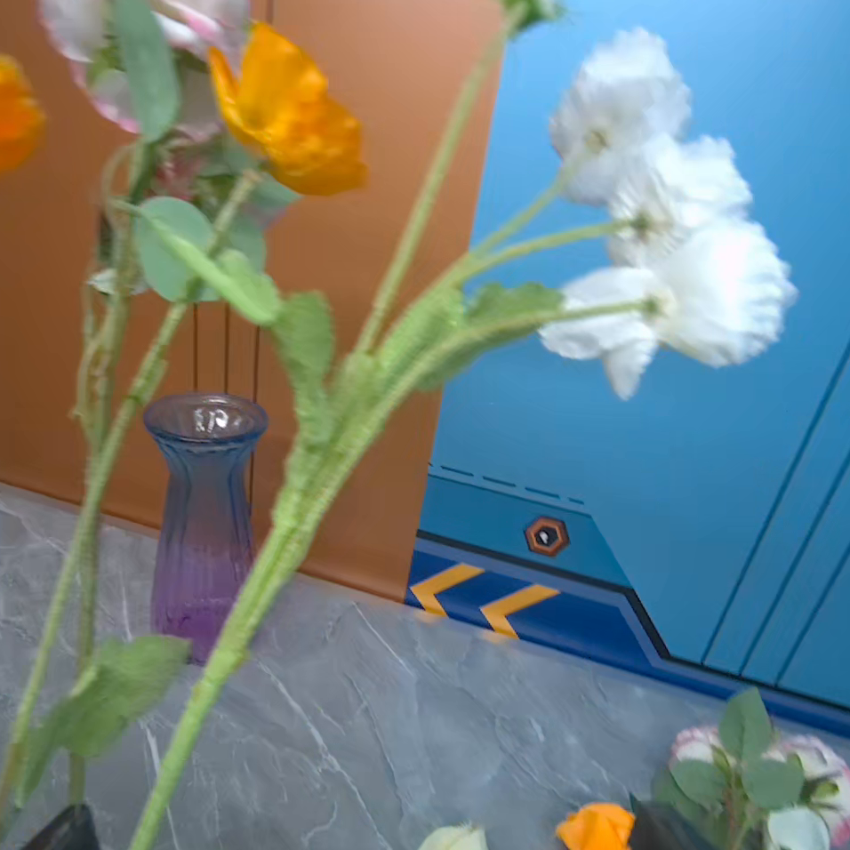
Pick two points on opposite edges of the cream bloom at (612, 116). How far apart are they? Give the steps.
True span ≈ 3.2 cm
Opposite edges: (576, 77), (642, 148)
Span in the image = √((642 − 576)² + (148 − 77)²) = 97 px
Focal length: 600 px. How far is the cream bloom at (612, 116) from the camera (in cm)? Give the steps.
Depth = focal length × true span ÷ span in the image = 600 × 3.2 ÷ 97 = 19.8 cm
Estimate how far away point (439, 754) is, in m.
0.511
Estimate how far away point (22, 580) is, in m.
0.632
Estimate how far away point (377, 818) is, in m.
0.454
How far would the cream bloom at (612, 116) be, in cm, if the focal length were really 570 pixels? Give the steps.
Depth = focal length × true span ÷ span in the image = 570 × 3.2 ÷ 97 = 18.8 cm
